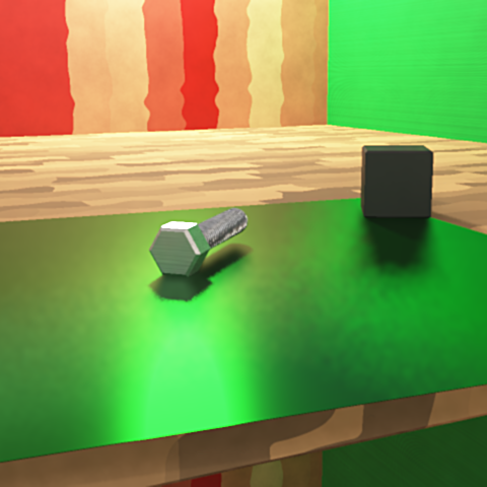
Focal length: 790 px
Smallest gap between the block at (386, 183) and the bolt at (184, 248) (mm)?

110 millimeters

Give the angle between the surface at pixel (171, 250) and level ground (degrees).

90 degrees

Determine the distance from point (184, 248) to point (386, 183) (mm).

205 millimeters

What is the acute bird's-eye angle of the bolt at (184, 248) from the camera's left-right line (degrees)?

70 degrees

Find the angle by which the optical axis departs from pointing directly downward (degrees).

78 degrees

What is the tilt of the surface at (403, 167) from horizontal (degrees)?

90 degrees

